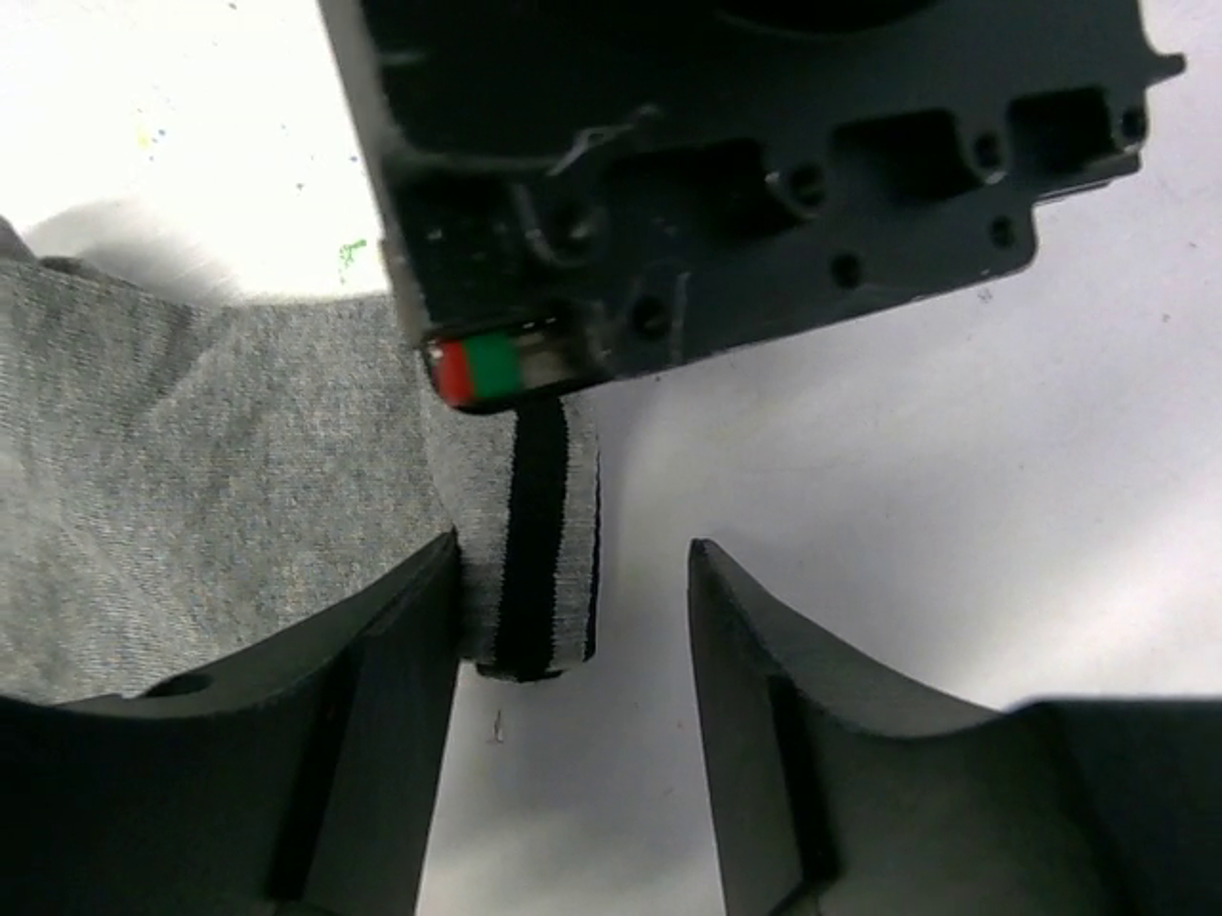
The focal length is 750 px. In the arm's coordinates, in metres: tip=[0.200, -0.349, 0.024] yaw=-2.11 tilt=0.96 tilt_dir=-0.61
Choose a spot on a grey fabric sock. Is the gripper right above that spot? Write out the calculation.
Grey fabric sock: at (218, 472)
Spot straight below the gripper: (578, 551)
Offset right in the picture ≈ -0.076 m
Offset up in the picture ≈ 0.015 m
Picture right, in the arm's axes = (cos(yaw), sin(yaw)) = (cos(-2.11), sin(-2.11)) = (-0.513, -0.858)
Picture up, in the arm's axes = (-sin(yaw), cos(yaw)) = (0.858, -0.513)
Move = offset right × picture right + offset up × picture up = -0.076 × (-0.513, -0.858) + 0.015 × (0.858, -0.513) = (0.052, 0.058) m
New position = tip + move = (0.200, -0.349) + (0.052, 0.058) = (0.252, -0.291) m
Distance to move = √(0.052² + 0.058²) = 0.078 m
Lined up (within 0.02 m)? 0.078 ≥ 0.02, so no
